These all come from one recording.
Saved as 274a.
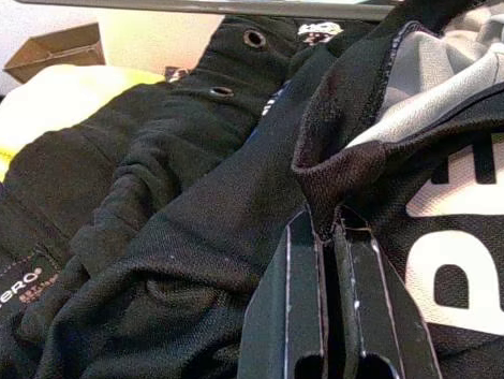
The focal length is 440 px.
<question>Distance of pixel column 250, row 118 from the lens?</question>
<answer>0.228 meters</answer>
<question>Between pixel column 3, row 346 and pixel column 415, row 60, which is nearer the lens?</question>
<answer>pixel column 415, row 60</answer>
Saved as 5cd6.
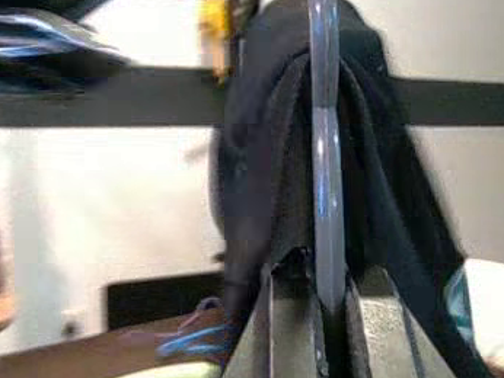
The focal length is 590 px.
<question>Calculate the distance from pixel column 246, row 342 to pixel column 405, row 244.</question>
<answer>0.059 meters</answer>
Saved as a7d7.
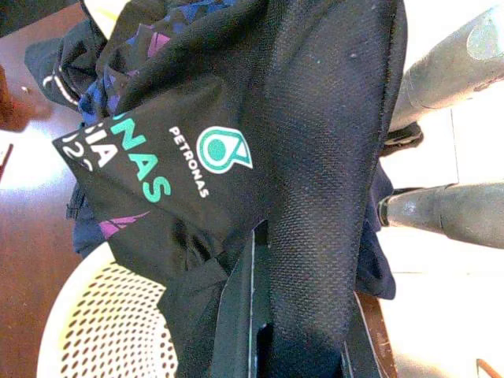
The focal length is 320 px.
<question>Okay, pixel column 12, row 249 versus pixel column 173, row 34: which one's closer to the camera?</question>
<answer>pixel column 173, row 34</answer>
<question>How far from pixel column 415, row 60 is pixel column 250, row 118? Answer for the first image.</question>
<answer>0.116 meters</answer>
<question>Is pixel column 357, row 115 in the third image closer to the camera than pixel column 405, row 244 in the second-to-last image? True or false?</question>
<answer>true</answer>
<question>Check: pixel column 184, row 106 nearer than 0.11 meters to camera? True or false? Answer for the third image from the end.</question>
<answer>false</answer>
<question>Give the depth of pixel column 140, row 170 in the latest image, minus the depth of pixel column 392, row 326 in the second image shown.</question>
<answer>0.109 meters</answer>
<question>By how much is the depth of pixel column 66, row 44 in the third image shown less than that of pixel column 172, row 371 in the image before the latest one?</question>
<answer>0.255 meters</answer>
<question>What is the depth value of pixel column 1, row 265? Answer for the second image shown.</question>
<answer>1.046 meters</answer>
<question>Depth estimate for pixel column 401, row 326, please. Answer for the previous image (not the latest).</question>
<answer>0.081 meters</answer>
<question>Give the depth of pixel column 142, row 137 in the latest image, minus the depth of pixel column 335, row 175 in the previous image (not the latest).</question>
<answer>0.092 meters</answer>
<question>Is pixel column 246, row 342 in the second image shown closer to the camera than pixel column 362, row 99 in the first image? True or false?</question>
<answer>true</answer>
